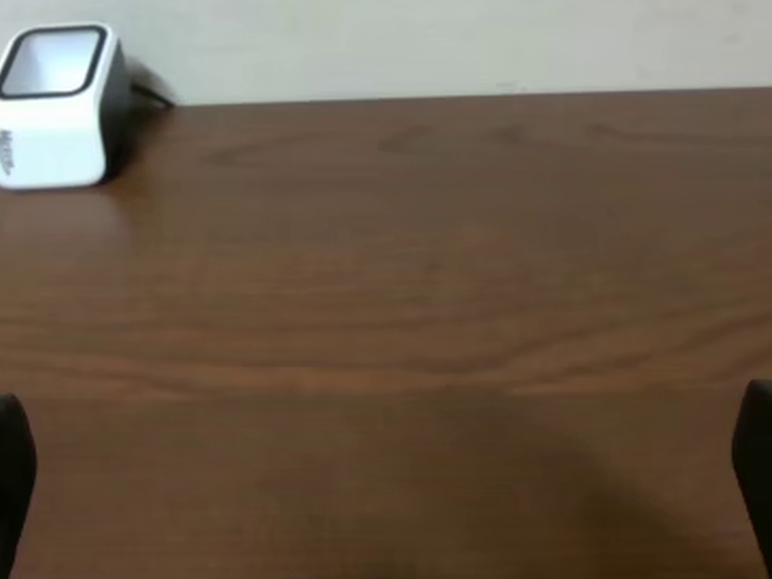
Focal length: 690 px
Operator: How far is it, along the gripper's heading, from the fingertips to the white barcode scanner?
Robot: 37.8 centimeters
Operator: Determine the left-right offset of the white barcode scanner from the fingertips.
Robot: Left: 22.3 centimeters
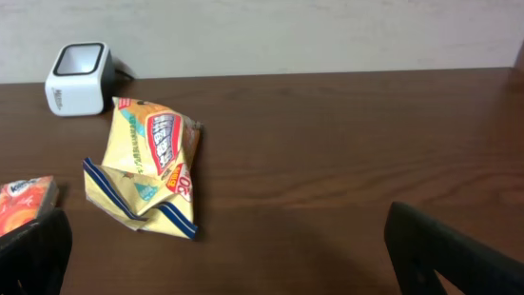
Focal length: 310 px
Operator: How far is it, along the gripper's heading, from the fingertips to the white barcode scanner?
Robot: 38.4 centimeters
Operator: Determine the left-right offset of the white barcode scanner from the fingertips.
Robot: Left: 22.2 centimeters
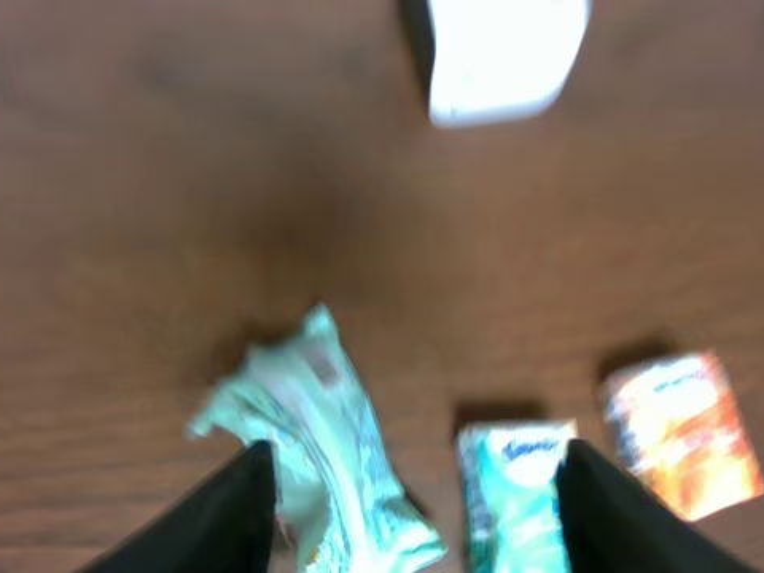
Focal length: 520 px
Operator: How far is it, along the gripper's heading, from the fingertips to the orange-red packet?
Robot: 12.0 centimeters
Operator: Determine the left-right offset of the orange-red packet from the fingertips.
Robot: Right: 13.3 centimeters
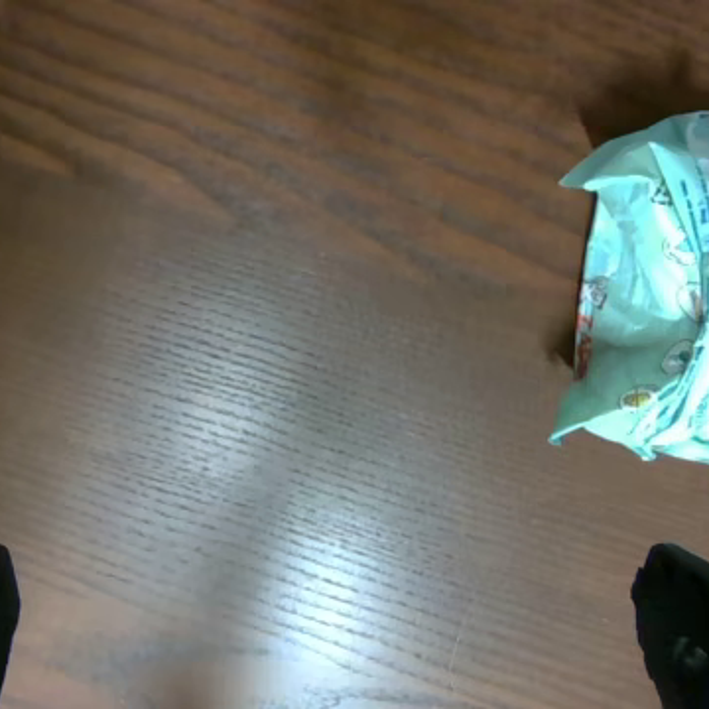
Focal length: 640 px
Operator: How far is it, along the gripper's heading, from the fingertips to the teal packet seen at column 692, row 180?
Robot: 11.5 centimeters
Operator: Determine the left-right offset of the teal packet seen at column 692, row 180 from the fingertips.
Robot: Right: 10.7 centimeters
